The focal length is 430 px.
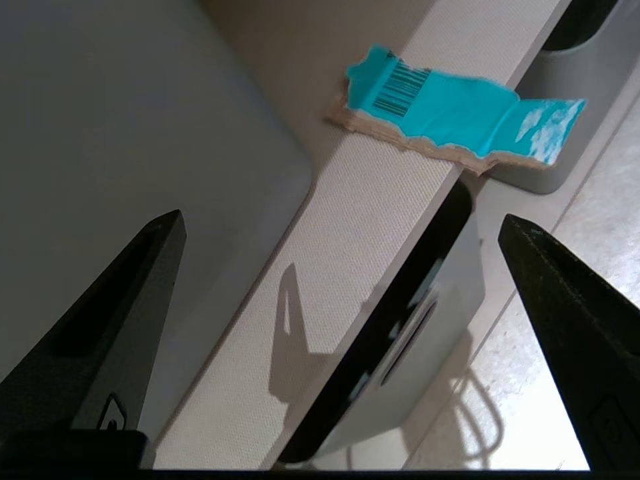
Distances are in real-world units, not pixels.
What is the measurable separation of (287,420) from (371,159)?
0.159 m

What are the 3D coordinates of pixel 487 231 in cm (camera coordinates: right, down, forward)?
(25.9, -1.4, 68.3)

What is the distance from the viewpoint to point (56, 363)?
0.072 metres

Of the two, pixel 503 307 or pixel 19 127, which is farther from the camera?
pixel 503 307

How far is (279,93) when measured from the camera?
315 mm

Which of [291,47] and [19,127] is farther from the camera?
[291,47]

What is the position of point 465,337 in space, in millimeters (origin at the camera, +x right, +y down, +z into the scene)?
(213, 143, 641)

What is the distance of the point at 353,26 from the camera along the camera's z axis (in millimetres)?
311

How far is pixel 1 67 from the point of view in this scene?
0.427 feet

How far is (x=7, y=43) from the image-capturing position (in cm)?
12.9

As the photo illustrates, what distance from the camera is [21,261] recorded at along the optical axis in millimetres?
157

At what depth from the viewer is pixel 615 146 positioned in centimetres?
65.7

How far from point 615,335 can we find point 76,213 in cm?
17.6

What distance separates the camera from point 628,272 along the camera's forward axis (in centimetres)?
59.6

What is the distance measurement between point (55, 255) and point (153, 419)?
128 millimetres

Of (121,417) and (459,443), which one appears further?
(459,443)

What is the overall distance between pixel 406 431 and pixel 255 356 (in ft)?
1.492
